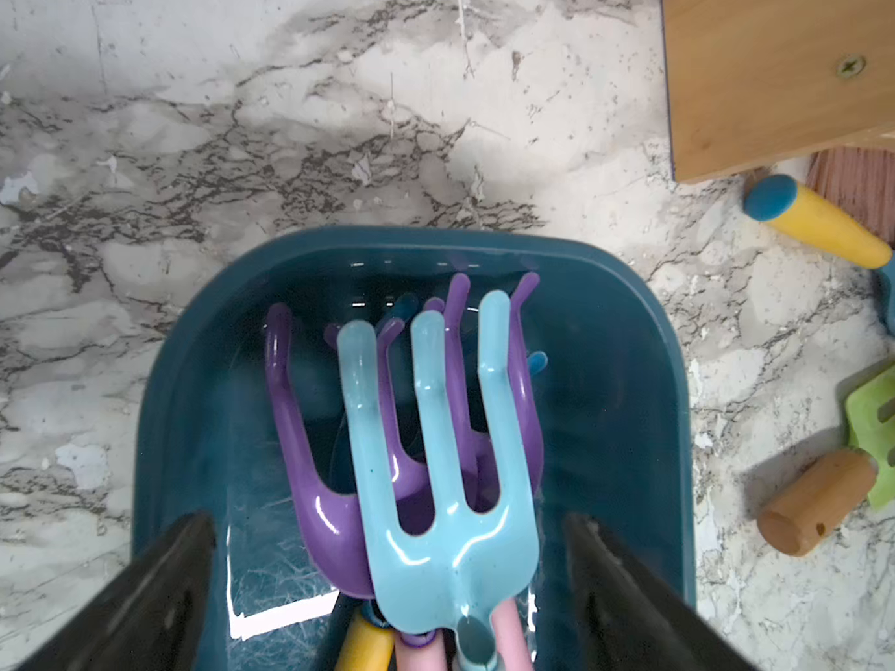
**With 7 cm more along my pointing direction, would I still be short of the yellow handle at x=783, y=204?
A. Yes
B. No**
A. Yes

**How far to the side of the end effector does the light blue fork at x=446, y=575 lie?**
Right: 1.6 cm

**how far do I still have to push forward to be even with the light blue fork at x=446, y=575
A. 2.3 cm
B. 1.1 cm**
B. 1.1 cm

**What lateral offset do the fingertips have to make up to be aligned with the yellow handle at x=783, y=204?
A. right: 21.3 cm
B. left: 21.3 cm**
A. right: 21.3 cm

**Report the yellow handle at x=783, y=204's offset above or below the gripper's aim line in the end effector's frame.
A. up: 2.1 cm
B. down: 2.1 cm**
A. up: 2.1 cm

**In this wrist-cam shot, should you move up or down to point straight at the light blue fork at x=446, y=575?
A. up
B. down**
B. down

